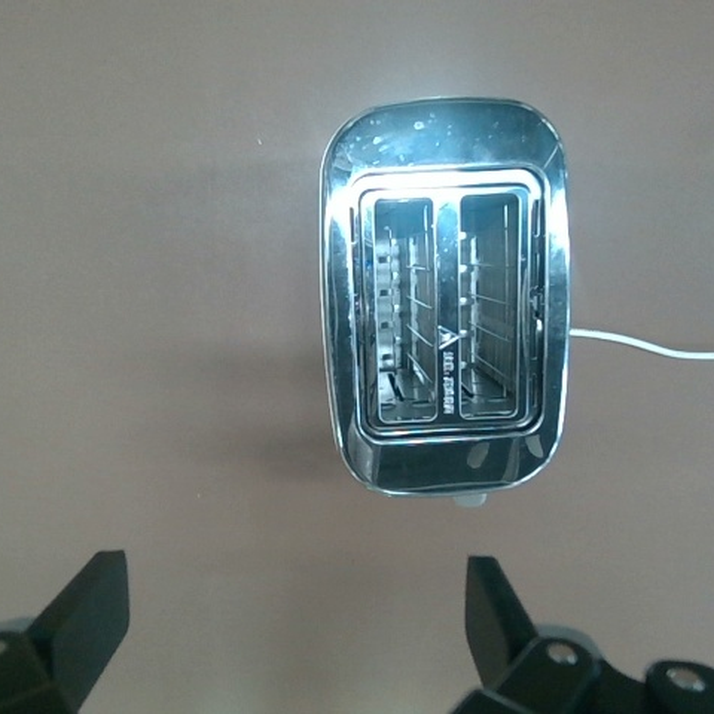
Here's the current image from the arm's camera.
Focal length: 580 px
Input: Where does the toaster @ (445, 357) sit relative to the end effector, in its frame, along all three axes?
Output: 0.079 meters to the right, 0.037 meters up and 0.203 meters forward, relative to the hand.
